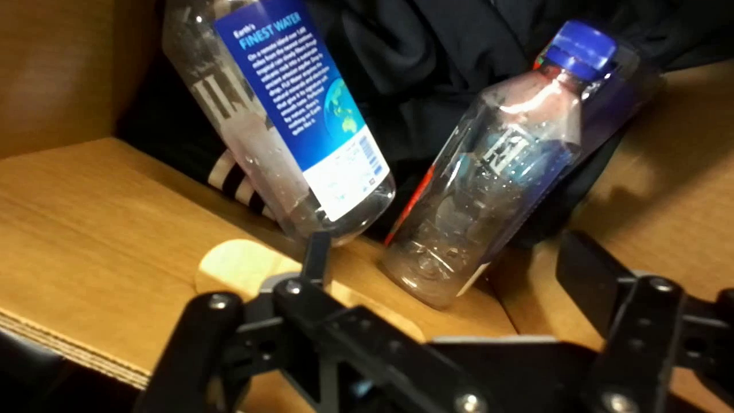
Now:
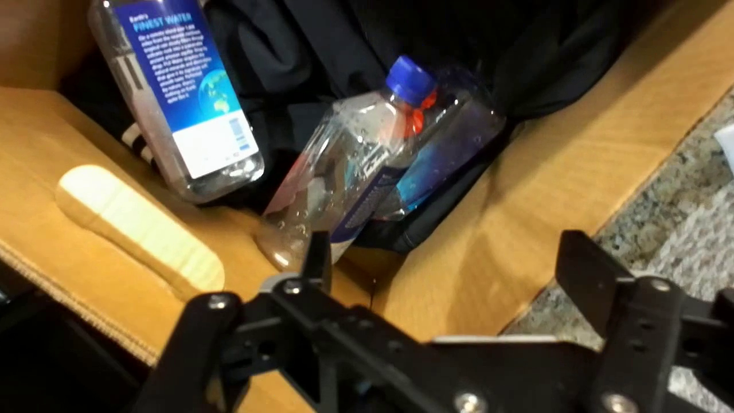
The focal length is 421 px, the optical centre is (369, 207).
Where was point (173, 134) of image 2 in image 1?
[303, 173]
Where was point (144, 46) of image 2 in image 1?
[257, 67]
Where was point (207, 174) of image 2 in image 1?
[346, 213]
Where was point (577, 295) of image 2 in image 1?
on the gripper
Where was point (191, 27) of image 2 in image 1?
[303, 31]
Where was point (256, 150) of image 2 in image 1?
[387, 170]
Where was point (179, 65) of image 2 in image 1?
[298, 83]
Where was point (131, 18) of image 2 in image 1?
[235, 33]
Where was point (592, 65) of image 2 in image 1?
out of view
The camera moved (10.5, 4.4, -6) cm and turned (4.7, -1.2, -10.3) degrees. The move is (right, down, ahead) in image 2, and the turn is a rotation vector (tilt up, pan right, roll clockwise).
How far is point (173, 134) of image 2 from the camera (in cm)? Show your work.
In image 1: (303, 173)
Lens distortion: small
With the camera's turn undone = (303, 173) rotated by (-4.7, 1.2, 10.3) degrees = (316, 197)
Disparity in x = 316 - 173 = 143 px
Pixels from centre = 316 - 369 = -53 px
Depth = (focal length * move right - pixels from centre * move ahead) / disparity = (421 * 10.5 - (-53) * (-6)) / 143 = (4420.5 - 318) / 143 = 4102.5 / 143 = 28.7 cm
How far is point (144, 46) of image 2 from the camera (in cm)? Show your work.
In image 1: (257, 67)
Lens distortion: small
With the camera's turn undone = (257, 67) rotated by (-4.7, 1.2, 10.3) degrees = (292, 89)
Disparity in x = 292 - 144 = 148 px
Pixels from centre = 292 - 369 = -77 px
Depth = (focal length * move right - pixels from centre * move ahead) / disparity = (421 * 10.5 - (-77) * (-6)) / 148 = (4420.5 - 462) / 148 = 3958.5 / 148 = 26.7 cm
